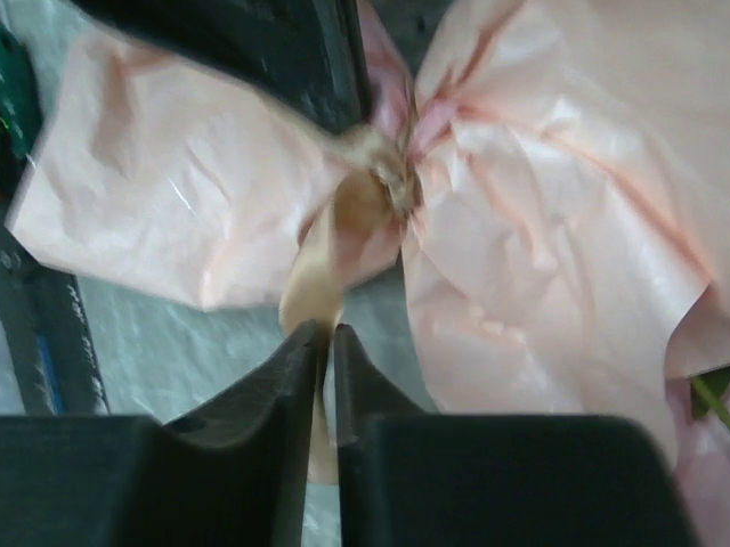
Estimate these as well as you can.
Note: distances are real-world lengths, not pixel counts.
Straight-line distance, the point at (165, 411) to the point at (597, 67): 27.6 cm.
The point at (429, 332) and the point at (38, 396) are 34.7 cm apart.
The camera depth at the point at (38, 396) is 36.7 cm.
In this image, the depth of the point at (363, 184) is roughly 15.4 cm.
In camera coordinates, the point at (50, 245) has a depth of 20.1 cm.
